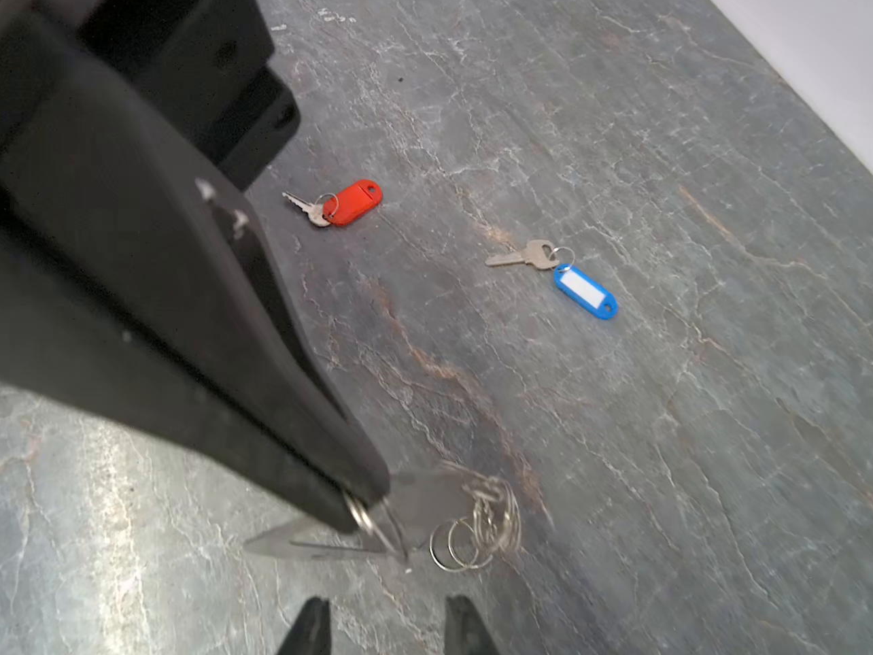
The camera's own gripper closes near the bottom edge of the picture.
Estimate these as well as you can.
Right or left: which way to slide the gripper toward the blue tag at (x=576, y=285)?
right
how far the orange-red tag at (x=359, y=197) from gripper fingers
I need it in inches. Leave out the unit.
11.1
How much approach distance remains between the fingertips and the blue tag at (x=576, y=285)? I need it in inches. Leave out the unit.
9.3
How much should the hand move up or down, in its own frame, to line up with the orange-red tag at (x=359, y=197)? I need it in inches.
1.5 up
